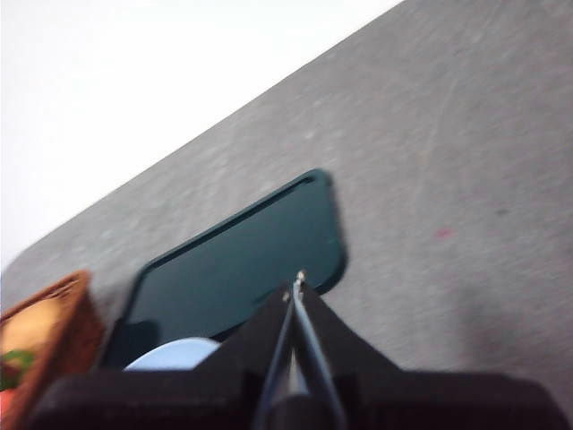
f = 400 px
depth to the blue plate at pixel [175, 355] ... 30.0 centimeters
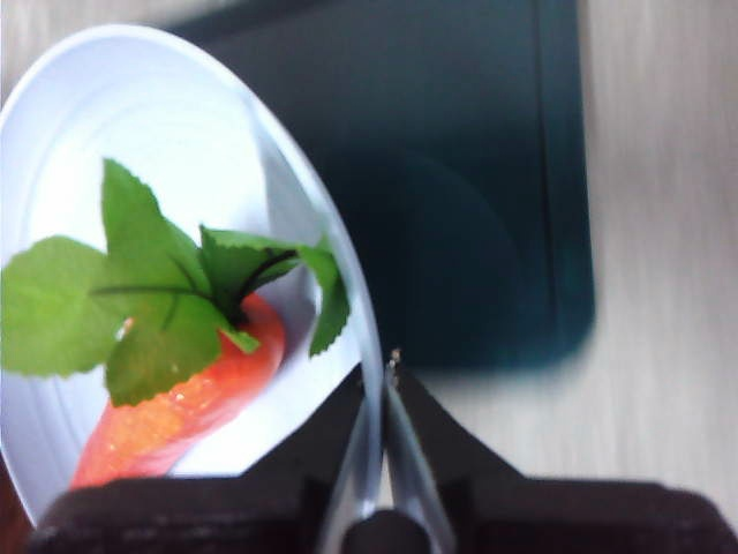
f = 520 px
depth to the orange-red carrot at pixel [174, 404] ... 15.7 centimeters
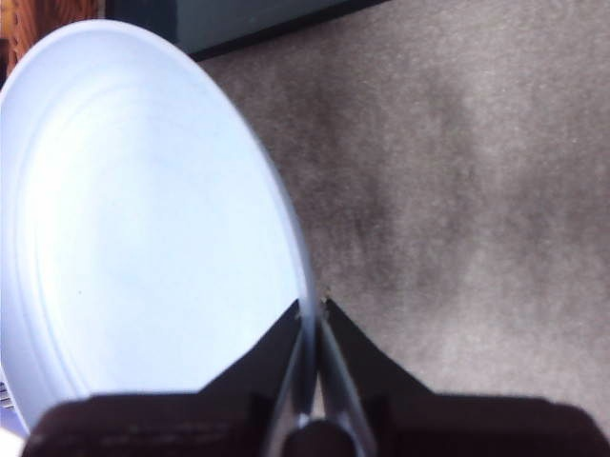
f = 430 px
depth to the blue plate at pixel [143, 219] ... 18.8 centimeters
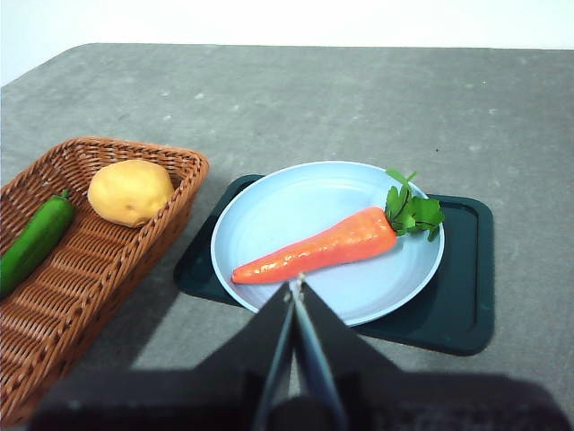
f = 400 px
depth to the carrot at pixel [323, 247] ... 32.7 centimeters
